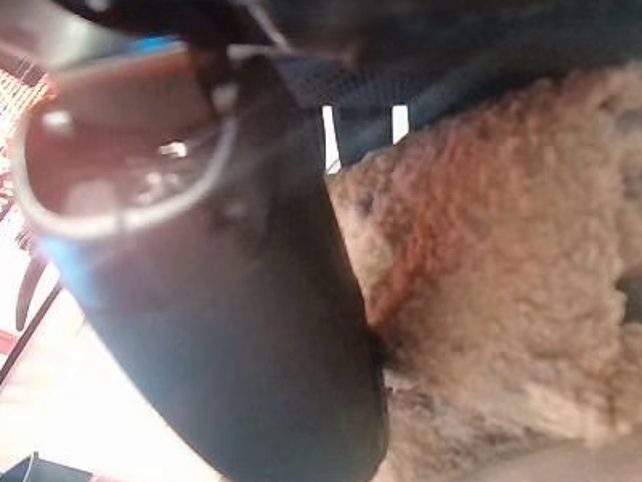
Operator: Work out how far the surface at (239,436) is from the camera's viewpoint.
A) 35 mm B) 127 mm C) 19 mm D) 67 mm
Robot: D
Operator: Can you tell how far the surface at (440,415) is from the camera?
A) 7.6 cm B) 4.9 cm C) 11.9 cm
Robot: A
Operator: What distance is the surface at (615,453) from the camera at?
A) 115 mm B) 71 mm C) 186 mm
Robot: B
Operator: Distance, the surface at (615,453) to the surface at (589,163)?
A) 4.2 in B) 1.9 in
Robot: B
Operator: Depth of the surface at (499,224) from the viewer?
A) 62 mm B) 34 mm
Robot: A
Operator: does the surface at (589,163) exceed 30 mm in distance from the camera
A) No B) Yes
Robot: B
